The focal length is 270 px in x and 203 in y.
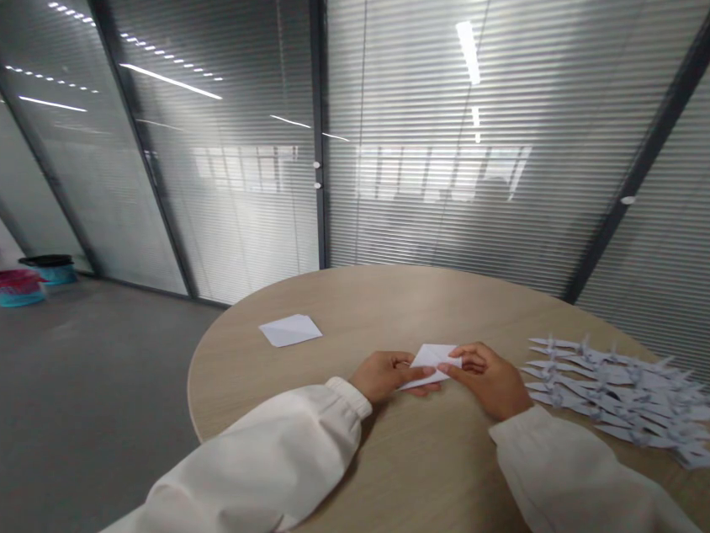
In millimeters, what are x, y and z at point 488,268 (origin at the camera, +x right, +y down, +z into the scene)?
(590, 15, 1151)

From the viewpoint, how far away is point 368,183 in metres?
7.90

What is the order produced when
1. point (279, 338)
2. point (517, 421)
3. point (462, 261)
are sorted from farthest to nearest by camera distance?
point (462, 261), point (279, 338), point (517, 421)

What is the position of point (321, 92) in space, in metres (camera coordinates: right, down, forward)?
(-0.125, -0.868, 1.061)

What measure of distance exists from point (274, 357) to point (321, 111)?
120.7 cm

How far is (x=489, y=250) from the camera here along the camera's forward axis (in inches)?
44.18

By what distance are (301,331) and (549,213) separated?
1087 mm

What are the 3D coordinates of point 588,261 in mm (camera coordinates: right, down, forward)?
(882, -27, 968)

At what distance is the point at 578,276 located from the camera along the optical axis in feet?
3.32

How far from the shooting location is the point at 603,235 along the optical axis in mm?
904

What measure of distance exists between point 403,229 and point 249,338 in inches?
36.04

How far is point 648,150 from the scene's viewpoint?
0.77 metres

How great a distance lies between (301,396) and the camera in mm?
283

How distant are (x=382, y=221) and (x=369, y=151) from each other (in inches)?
281.77

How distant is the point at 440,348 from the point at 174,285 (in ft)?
8.33

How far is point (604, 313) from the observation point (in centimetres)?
98.5

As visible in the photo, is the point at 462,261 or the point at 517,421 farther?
the point at 462,261

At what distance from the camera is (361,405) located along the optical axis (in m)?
0.28

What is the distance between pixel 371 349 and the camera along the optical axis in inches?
18.16

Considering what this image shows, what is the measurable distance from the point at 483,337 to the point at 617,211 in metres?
0.85

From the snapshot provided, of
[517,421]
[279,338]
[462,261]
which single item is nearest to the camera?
[517,421]
